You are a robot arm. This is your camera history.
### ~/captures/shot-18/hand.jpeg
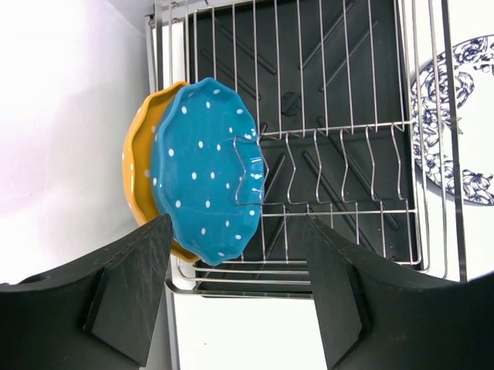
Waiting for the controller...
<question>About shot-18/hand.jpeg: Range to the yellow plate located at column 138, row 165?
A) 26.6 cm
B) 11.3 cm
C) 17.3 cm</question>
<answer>A) 26.6 cm</answer>
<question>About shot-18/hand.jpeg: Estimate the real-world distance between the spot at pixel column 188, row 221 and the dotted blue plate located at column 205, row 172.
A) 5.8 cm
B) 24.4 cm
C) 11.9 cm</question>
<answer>A) 5.8 cm</answer>
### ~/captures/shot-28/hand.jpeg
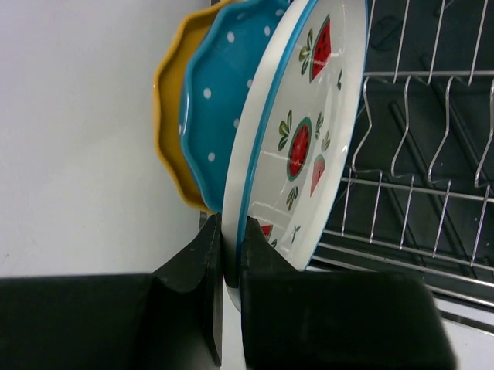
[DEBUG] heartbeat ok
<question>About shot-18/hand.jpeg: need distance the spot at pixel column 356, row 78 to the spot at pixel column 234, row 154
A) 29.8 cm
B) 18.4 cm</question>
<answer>B) 18.4 cm</answer>
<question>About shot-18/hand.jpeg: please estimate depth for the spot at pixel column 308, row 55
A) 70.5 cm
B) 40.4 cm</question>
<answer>B) 40.4 cm</answer>
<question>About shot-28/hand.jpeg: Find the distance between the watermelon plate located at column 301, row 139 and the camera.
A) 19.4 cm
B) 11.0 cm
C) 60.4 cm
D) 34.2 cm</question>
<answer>A) 19.4 cm</answer>
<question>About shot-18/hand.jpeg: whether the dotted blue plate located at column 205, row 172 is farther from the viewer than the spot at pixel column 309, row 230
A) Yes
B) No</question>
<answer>A) Yes</answer>
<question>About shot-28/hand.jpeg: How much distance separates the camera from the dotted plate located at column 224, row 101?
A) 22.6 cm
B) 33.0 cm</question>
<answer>A) 22.6 cm</answer>
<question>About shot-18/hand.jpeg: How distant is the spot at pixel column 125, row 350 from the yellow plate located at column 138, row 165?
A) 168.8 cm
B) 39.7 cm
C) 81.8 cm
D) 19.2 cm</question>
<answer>D) 19.2 cm</answer>
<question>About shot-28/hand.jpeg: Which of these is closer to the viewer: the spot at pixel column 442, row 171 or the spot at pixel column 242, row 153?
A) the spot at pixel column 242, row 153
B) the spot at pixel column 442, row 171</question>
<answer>A) the spot at pixel column 242, row 153</answer>
